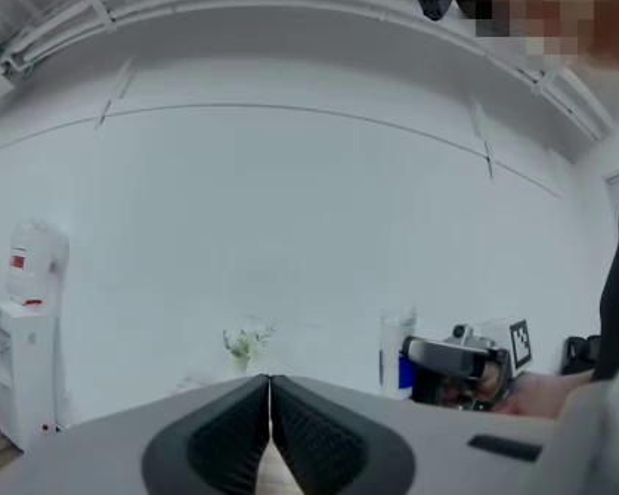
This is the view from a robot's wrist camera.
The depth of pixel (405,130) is 1212 mm.
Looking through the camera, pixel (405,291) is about 1010 mm away.
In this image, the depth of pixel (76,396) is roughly 646 mm.
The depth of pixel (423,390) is 218 mm.
